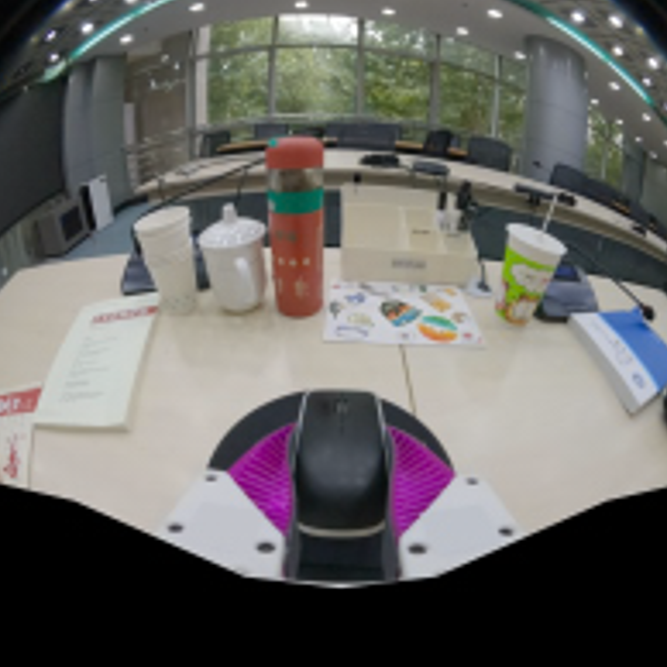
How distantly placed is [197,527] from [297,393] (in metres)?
0.229

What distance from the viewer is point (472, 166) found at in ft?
5.749

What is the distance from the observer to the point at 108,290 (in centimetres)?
45.3

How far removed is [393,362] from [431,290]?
0.584ft

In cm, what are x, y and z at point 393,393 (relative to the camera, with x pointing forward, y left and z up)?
(30.3, -6.2, -6.2)

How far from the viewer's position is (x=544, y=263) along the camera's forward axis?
301 mm

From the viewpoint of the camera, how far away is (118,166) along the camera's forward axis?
10.669 feet

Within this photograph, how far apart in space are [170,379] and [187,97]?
5.167m

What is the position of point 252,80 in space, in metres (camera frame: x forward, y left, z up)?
(3.275, 1.303, 3.887)

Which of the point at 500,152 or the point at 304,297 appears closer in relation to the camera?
the point at 304,297

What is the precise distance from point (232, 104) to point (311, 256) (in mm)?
4998

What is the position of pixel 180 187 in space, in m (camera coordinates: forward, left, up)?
(1.359, 0.854, 0.790)

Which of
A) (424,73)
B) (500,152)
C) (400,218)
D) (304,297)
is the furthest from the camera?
(424,73)

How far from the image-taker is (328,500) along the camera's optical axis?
0.118m

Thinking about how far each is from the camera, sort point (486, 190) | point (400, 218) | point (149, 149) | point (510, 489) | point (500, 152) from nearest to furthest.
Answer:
point (510, 489) < point (400, 218) < point (486, 190) < point (500, 152) < point (149, 149)

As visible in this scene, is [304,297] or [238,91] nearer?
[304,297]

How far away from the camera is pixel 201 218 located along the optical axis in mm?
1725

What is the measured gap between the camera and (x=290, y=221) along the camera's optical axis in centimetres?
31.4

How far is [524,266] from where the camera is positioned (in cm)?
31.9

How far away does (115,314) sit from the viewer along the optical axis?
1.233 feet

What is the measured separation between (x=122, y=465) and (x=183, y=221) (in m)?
0.296

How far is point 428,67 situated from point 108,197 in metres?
5.243

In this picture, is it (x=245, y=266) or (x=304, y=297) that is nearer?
(x=245, y=266)
